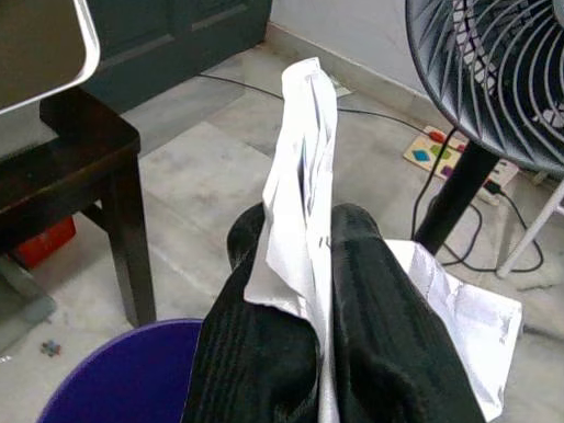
Roughly how far is the spot at pixel (93, 342) from the folded white paper at pixel (300, 151) in the actual scene, in centimetres?
Answer:
80.0 cm
What's the distance from my viewpoint to the spot at pixel (121, 317), in centimetres?
Answer:
80.1 cm
Please compare the folded white paper at pixel (300, 151) and the spot at pixel (56, 333) and say which is nearer to the camera.
Answer:
the folded white paper at pixel (300, 151)
How far does the spot at pixel (296, 350) lie from the point of view of this shot, in centimetres?
Answer:
6.0 cm
What's the distance from my viewpoint to the spot at pixel (38, 59), in centimetres?
Answer:
33.6 cm
Find the depth of the spot at pixel (480, 279). Measure in centimetres.
Answer:
99.3 cm
